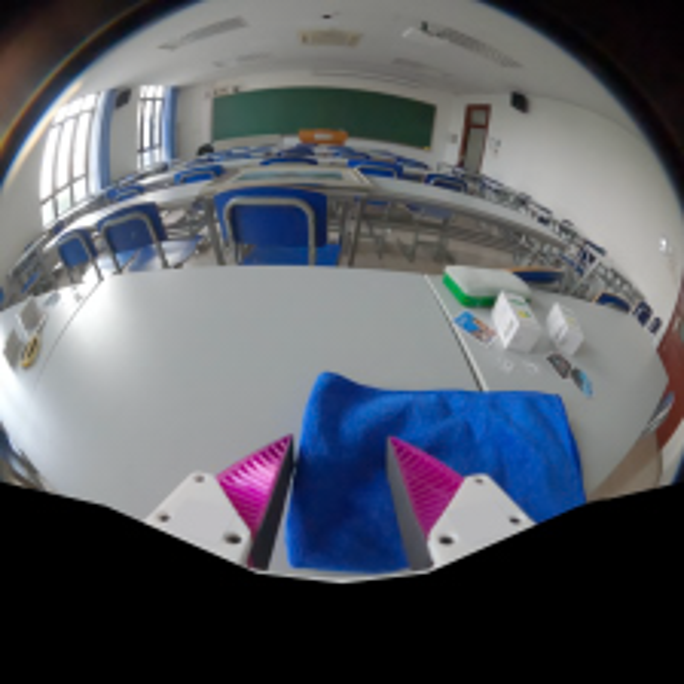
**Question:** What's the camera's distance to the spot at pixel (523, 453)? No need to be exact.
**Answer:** About 17 cm from the camera.

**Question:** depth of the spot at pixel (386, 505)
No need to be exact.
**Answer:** Its depth is about 15 cm.

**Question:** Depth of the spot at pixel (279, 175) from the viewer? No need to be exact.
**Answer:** Maybe 93 cm.

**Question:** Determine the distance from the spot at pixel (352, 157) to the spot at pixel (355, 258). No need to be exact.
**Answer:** roughly 109 cm

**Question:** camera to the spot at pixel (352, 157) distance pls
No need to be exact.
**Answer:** Maybe 212 cm.

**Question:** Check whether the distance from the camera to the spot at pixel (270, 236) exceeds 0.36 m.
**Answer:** Yes

